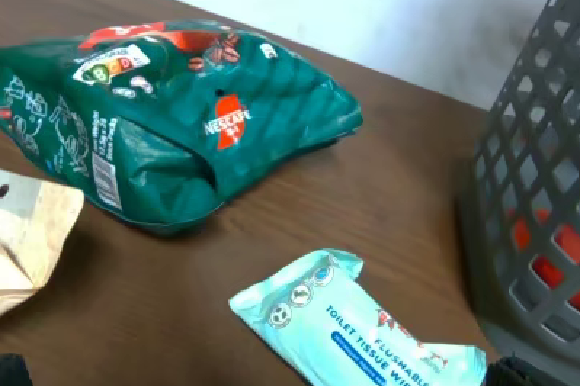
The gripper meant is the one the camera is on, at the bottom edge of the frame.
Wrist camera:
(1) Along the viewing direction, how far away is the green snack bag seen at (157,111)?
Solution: 27.6cm
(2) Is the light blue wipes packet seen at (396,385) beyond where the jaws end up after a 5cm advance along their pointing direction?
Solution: yes
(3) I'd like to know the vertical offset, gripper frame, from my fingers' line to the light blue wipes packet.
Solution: 9.6cm down
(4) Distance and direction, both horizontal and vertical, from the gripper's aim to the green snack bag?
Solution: 5.7cm to the left, 0.5cm up
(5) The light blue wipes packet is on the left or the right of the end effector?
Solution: right
